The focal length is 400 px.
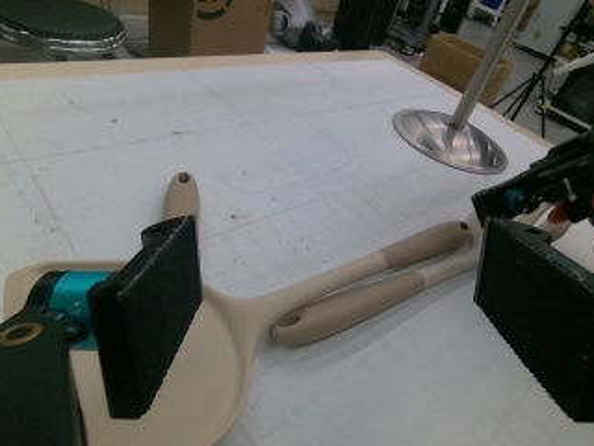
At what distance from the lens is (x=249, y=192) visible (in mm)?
319

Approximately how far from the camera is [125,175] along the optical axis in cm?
29.9

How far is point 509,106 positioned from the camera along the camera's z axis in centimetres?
226.4

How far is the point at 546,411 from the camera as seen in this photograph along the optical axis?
0.755ft

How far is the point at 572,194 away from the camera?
25.4cm

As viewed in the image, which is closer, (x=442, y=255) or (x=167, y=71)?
(x=442, y=255)

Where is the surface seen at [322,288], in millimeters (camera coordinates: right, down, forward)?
(16, 41, 251)

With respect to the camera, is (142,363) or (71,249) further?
(71,249)

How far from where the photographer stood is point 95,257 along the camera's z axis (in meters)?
0.237

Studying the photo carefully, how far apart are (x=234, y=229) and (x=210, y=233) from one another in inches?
0.68

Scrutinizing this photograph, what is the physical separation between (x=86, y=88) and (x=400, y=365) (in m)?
0.368

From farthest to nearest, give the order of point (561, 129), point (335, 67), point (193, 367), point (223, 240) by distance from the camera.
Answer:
point (561, 129) → point (335, 67) → point (223, 240) → point (193, 367)

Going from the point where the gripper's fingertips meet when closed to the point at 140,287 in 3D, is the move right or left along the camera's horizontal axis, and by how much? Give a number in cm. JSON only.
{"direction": "left", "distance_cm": 3.9}

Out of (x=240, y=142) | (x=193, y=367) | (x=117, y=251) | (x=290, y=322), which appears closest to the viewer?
(x=193, y=367)

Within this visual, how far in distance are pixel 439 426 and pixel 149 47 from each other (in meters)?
2.043

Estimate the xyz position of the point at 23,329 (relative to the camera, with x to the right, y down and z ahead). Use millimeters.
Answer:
(-42, 16, 62)

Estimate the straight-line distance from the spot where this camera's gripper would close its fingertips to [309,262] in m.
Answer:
0.165

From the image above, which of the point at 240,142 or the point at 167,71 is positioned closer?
the point at 240,142

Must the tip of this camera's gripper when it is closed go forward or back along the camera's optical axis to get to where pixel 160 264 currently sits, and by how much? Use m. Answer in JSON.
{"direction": "back", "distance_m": 0.034}

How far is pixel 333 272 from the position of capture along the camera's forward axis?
10.29 inches

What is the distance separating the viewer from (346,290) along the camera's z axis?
24.5 cm

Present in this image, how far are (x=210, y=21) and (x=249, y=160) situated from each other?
5.225ft

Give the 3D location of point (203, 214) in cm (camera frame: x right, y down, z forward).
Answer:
(-6.7, -0.6, 28.7)

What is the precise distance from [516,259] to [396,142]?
15.41 inches

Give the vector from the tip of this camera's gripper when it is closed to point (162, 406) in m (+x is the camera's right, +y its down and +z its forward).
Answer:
(-0.072, 0.077, 0.070)

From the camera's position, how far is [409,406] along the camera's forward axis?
0.695 feet

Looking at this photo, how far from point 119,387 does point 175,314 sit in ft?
0.061
